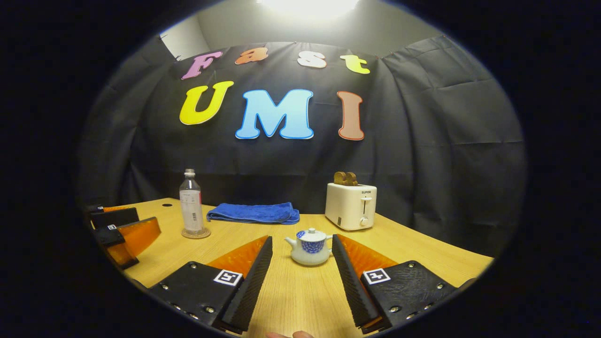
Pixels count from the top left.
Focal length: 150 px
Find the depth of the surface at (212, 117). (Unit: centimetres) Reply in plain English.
That's 59.1 centimeters.
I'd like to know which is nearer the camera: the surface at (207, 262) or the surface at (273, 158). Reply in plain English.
The surface at (207, 262) is nearer the lens.
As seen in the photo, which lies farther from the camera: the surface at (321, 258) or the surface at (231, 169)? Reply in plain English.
The surface at (231, 169).
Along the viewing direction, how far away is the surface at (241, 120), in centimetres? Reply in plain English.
61.1 centimeters from the camera.
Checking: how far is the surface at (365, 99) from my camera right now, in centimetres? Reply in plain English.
Approximately 69.2 centimeters.
